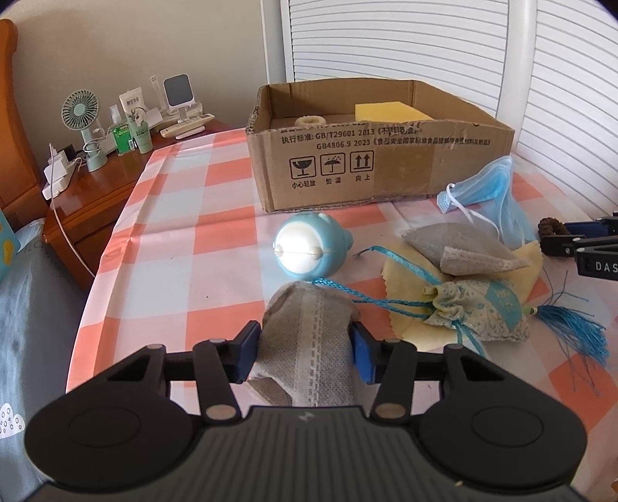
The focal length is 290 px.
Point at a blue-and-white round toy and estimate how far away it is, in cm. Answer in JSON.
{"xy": [312, 245], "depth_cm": 16.9}
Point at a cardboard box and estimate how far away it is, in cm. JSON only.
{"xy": [340, 163], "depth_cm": 22.2}
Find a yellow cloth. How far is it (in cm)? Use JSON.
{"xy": [404, 285], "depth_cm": 17.2}
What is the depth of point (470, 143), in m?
0.21
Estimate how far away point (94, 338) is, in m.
0.16
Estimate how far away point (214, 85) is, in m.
0.79
